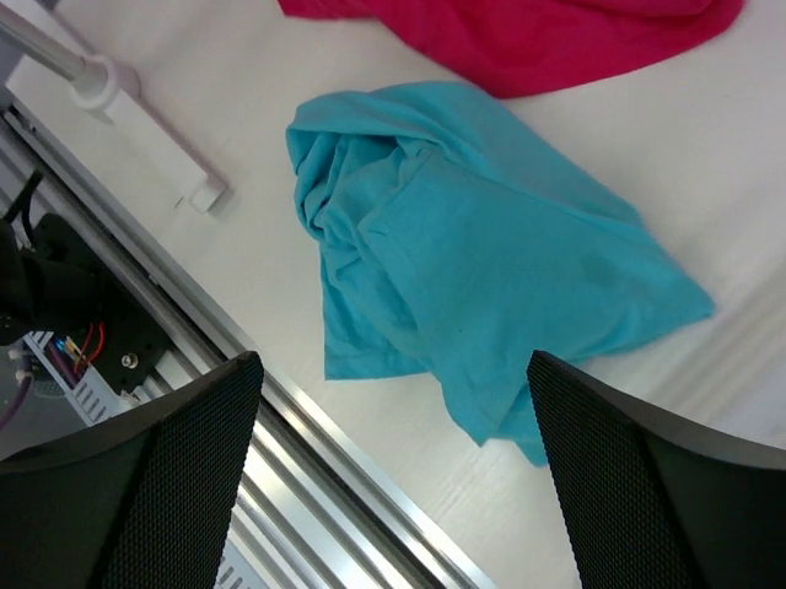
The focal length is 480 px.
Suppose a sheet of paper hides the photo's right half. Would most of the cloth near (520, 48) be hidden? Yes.
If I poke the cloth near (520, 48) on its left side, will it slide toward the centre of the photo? No.
